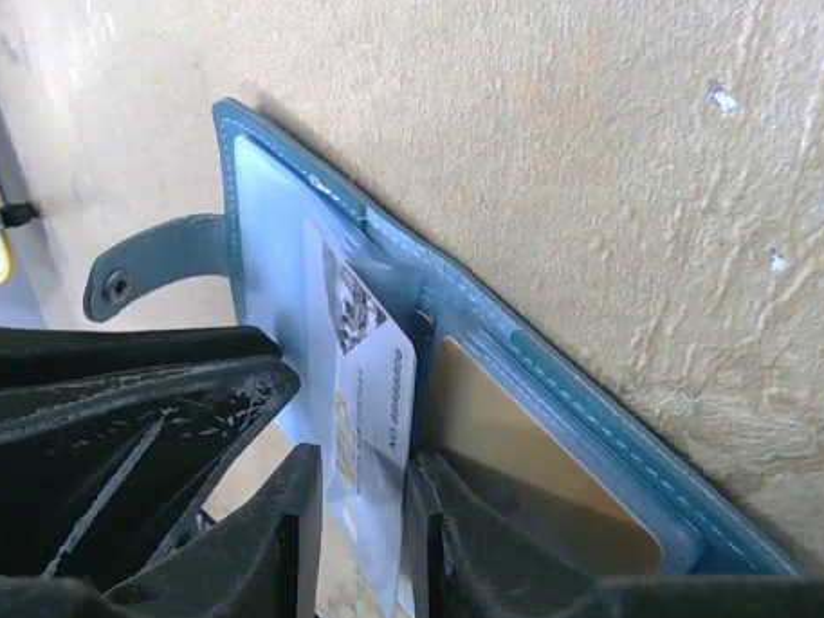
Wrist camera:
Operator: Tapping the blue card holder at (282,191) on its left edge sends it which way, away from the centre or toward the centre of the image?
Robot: toward the centre
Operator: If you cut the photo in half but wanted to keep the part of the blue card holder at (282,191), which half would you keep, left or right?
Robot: left
